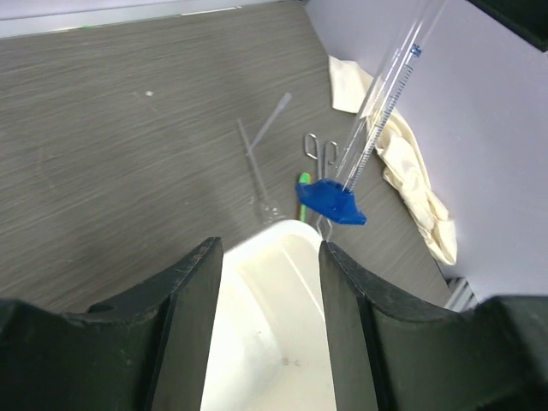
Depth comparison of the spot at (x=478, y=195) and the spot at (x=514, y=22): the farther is the spot at (x=478, y=195).
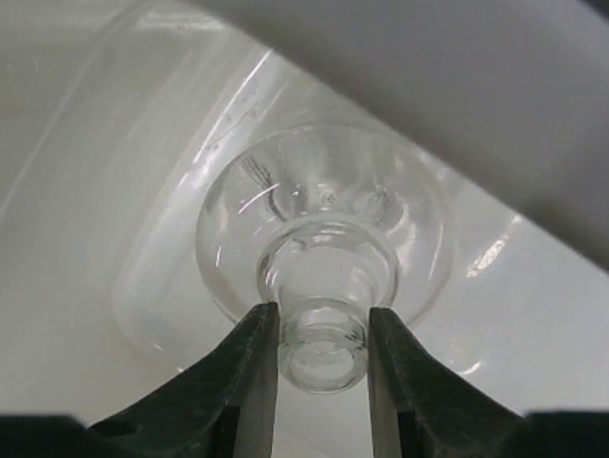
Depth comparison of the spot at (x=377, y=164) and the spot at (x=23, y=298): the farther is the spot at (x=23, y=298).
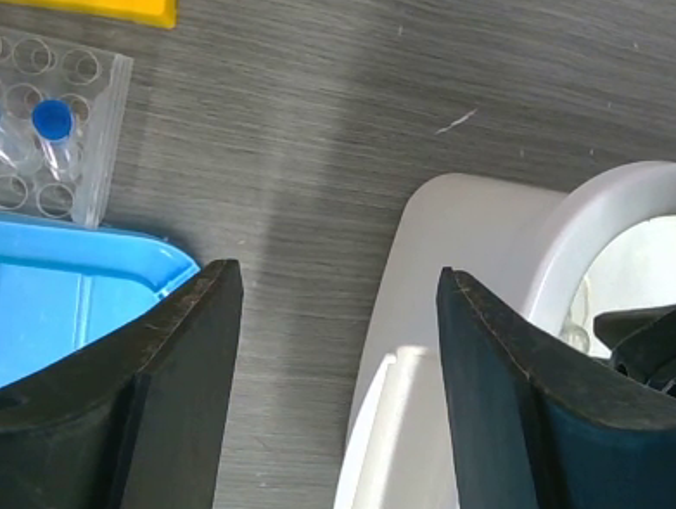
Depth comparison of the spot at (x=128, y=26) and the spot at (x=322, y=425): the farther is the spot at (x=322, y=425).
